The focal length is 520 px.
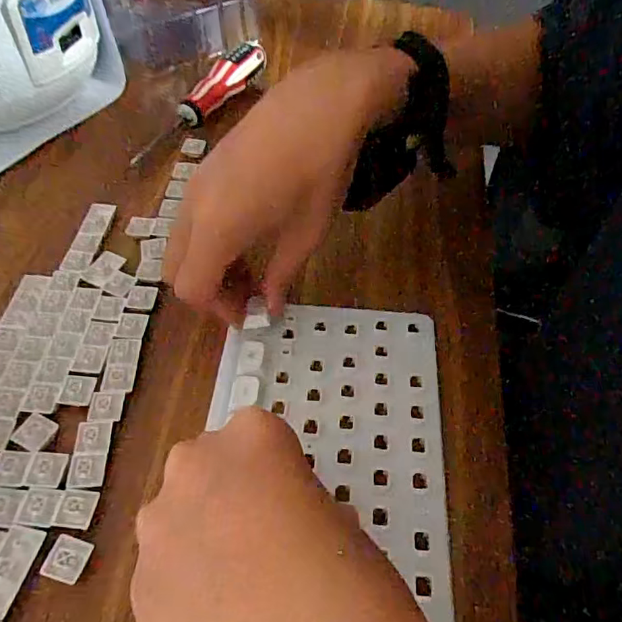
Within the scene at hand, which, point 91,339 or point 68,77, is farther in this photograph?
point 68,77

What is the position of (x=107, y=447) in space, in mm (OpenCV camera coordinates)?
(-107, 71, 280)

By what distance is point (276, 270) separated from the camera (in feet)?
1.03

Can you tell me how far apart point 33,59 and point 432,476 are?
1.378 feet

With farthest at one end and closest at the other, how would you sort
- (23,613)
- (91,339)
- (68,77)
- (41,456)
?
1. (68,77)
2. (91,339)
3. (41,456)
4. (23,613)

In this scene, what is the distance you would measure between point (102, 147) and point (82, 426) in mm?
272

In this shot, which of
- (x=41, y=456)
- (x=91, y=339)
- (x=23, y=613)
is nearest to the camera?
(x=23, y=613)

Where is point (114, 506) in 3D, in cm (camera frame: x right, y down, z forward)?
(-9.8, 9.7, 26.6)

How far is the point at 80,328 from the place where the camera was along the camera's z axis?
32.5cm

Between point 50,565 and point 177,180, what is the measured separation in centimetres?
27.1

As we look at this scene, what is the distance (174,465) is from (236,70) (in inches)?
16.04

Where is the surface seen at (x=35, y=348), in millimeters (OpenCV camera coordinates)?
(-162, 22, 312)

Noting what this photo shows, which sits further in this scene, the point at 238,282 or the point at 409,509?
the point at 238,282

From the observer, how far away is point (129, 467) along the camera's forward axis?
27.9cm

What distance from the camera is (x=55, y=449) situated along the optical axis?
10.96 inches

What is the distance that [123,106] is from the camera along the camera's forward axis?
48.1 cm

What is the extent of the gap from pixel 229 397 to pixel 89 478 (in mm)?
79

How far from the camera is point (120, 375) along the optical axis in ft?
1.00

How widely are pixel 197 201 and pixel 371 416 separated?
15.3 centimetres

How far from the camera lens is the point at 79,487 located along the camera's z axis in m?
0.27

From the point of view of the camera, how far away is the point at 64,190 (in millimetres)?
426

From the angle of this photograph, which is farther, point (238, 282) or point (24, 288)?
point (24, 288)

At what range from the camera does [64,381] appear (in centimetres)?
30.1
